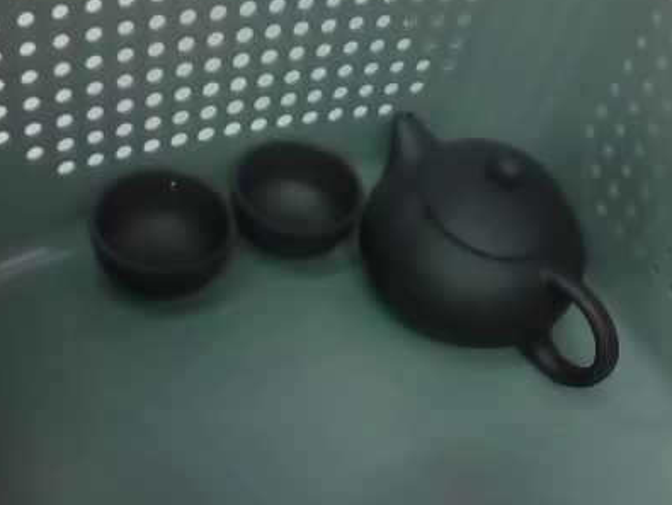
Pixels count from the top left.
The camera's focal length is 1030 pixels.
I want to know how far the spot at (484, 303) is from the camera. 34.5cm
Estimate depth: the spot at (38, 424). 32.3cm
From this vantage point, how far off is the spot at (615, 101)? 37.1cm
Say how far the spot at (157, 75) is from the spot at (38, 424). 11.7cm
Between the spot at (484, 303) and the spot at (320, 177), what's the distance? 8.2cm
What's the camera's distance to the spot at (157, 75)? 33.8cm
